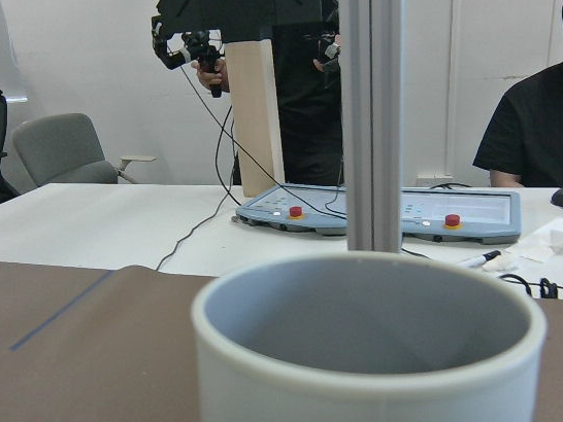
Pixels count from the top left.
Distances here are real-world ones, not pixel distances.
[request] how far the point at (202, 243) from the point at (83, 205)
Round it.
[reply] approx. 20 inches
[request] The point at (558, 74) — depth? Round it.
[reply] approx. 52 inches
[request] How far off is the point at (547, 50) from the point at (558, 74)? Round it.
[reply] approx. 36 inches
